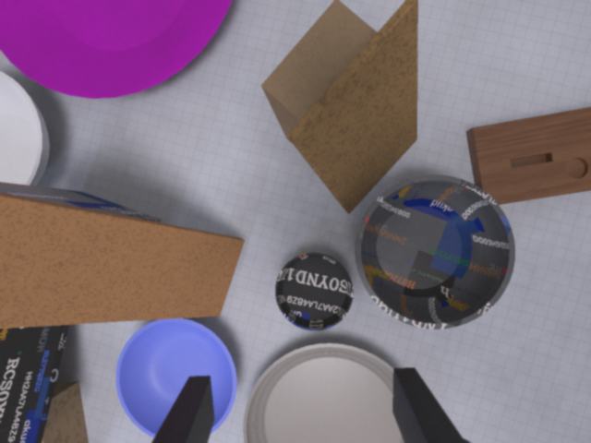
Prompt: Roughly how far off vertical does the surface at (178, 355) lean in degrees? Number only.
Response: 90

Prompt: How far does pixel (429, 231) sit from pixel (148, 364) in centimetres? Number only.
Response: 24.1

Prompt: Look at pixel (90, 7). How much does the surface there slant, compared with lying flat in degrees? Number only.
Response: 0

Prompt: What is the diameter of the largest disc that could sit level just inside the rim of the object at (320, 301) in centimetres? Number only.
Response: 5.4

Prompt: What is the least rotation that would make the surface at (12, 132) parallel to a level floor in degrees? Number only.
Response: 0

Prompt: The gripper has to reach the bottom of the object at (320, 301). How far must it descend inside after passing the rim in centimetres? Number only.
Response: 1.1

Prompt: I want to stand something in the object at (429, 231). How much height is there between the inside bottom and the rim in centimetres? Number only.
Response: 3.5

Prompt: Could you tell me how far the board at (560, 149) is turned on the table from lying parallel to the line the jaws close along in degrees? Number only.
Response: 7

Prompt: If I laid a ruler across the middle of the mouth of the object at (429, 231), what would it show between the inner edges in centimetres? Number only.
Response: 9.0

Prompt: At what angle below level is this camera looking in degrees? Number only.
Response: 85

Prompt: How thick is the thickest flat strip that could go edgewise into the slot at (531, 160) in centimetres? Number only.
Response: 0.6

